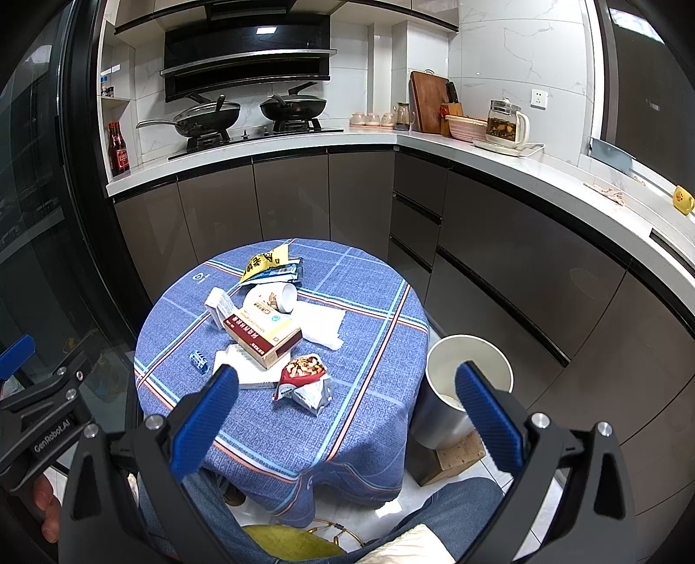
the blue checked cloth seen at (369, 412) distance from viewpoint (centimetres): 32.0
the tipped white cup seen at (272, 300) observed depth (centimetres): 44.2
viewer distance to the kettle seen at (506, 122) (centimetres): 78.7
distance camera to the white tissue seen at (324, 326) (centimetres): 42.9
distance from the white bin seen at (447, 368) to the yellow wrapper seen at (265, 263) (centimetres): 46.5
the nut packet seen at (304, 378) camera range (centimetres): 31.4
the surface at (374, 269)–the kettle seen at (506, 122) distance (centimetres): 88.1
